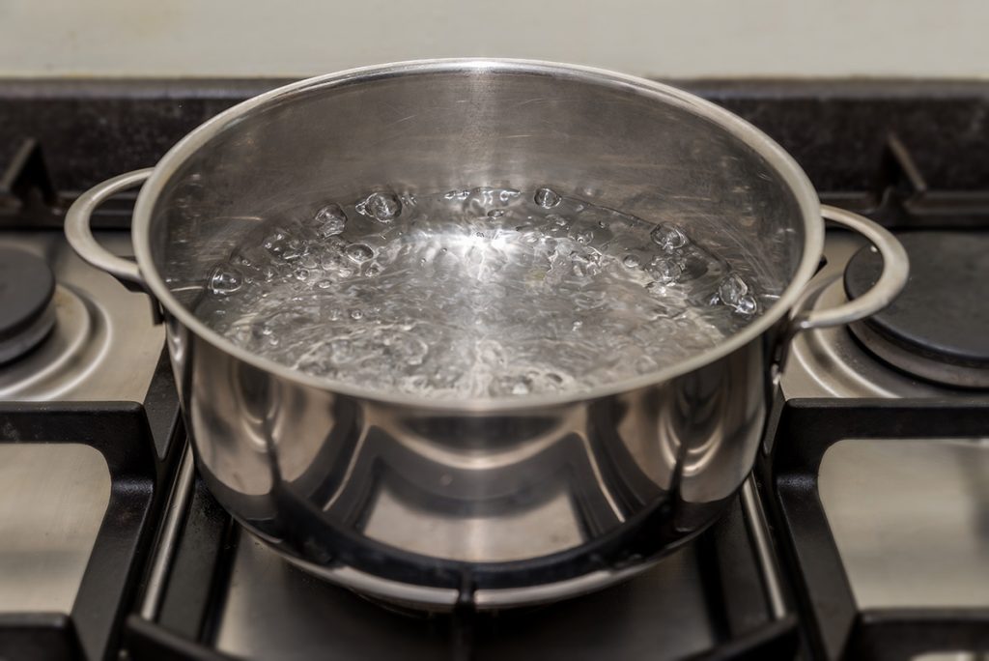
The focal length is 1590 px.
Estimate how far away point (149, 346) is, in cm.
58.5
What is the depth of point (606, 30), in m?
0.643
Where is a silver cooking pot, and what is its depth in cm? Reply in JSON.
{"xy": [475, 451], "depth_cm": 42.6}
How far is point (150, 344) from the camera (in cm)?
58.5
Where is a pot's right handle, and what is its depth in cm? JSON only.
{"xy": [860, 303], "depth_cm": 46.0}
